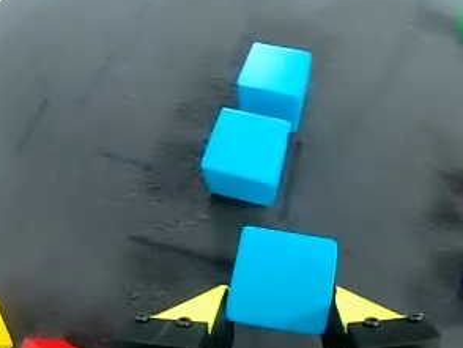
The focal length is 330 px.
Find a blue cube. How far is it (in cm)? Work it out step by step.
Position in the image: (284, 271)
Endpoints: (233, 273), (334, 289)
Size in pixels = √((334 - 233)² + (289 - 273)²) = 102 px
Physical size ≈ 3.1 cm
Depth = focal length · physical size / size in pixels = 330 · 3.1 / 102 = 10.0 cm
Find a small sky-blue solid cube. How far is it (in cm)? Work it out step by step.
Position in the image: (246, 150)
Endpoints: (206, 148), (283, 165)
Size in pixels = √((283 - 206)² + (165 - 148)²) = 79 px
Physical size ≈ 3.2 cm
Depth = focal length · physical size / size in pixels = 330 · 3.2 / 79 = 13.4 cm
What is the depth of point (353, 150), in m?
0.17
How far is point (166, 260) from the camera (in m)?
0.14
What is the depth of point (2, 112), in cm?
17.3
